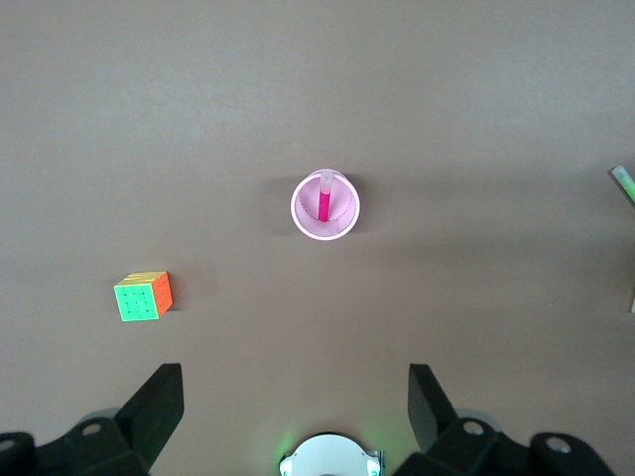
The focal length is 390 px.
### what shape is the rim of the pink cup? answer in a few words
round, like a circle

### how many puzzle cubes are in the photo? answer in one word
one

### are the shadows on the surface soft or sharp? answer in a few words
mostly soft and blurry

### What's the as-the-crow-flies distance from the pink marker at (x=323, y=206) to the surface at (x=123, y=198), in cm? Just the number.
32.3

